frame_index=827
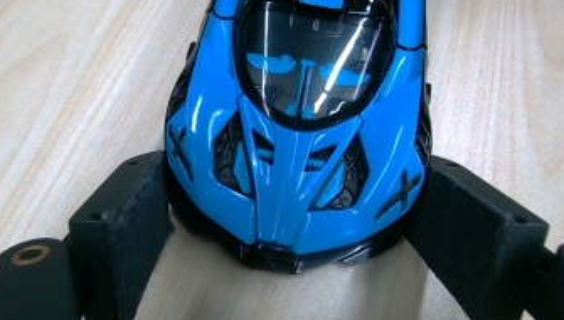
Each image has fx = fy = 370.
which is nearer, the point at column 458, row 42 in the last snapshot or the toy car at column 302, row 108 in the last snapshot toy car at column 302, row 108 in the last snapshot
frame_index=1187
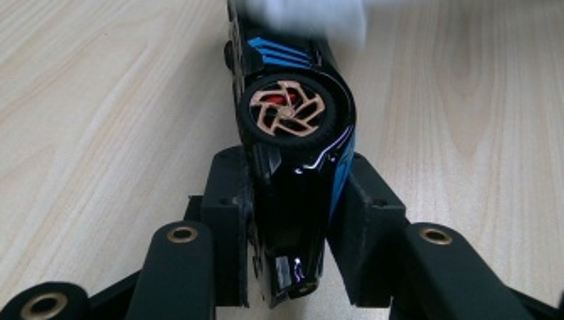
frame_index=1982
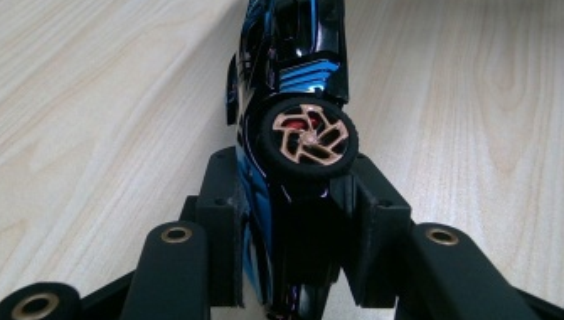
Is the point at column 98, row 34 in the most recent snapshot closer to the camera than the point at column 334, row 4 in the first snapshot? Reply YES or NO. NO
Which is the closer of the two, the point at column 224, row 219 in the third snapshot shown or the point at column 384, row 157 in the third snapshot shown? point at column 224, row 219 in the third snapshot shown
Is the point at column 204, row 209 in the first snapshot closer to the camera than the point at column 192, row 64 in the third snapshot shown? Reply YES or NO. YES
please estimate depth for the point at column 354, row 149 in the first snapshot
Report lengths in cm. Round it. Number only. 8
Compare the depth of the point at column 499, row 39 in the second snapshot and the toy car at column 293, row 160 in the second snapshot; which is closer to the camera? toy car at column 293, row 160 in the second snapshot
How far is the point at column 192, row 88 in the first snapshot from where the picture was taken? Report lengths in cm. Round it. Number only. 8
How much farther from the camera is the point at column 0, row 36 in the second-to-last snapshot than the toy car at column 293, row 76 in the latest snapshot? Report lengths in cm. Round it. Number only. 10
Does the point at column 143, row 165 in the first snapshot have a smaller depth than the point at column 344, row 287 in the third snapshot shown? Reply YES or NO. YES
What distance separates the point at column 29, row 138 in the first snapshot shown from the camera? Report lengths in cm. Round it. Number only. 11
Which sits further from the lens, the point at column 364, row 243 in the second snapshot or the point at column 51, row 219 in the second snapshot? point at column 51, row 219 in the second snapshot
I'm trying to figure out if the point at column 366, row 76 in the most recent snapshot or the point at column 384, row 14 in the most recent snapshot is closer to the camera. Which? point at column 366, row 76 in the most recent snapshot
